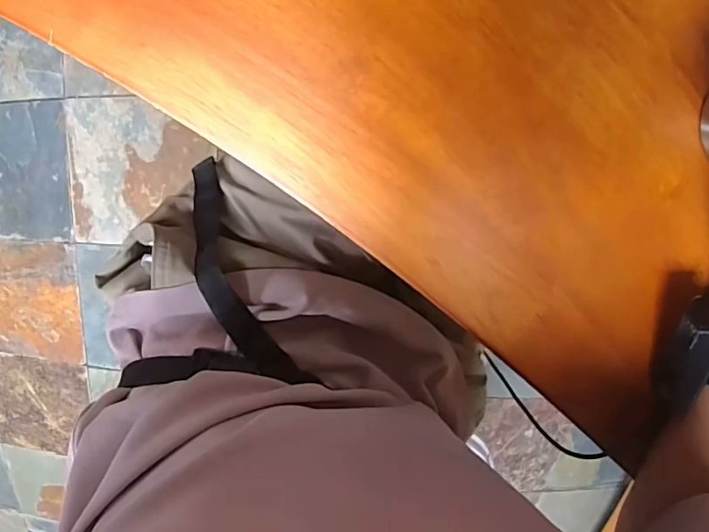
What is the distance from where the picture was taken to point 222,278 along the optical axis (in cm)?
37.5

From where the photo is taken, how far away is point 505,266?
0.895ft

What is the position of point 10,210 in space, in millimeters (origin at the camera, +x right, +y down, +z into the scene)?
(-709, -126, 961)

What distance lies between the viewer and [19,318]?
1.049 meters

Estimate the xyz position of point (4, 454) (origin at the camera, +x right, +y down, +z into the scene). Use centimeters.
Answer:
(-91.9, 52.3, 117.1)

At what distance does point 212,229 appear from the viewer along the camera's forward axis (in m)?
0.399

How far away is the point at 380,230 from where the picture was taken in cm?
26.1

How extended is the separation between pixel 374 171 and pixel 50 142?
0.914 m

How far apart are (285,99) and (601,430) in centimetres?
27.4

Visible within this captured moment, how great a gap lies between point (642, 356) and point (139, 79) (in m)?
0.318

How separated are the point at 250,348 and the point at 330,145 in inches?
7.73

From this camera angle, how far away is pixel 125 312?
1.295 ft

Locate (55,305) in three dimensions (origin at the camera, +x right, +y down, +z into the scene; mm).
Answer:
(-644, 85, 1042)

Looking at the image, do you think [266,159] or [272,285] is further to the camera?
[272,285]

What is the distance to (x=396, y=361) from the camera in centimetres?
43.8

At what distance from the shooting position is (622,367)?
29.8 centimetres

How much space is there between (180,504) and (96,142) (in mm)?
872

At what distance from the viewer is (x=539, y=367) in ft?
0.969

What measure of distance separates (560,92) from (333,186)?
124 millimetres
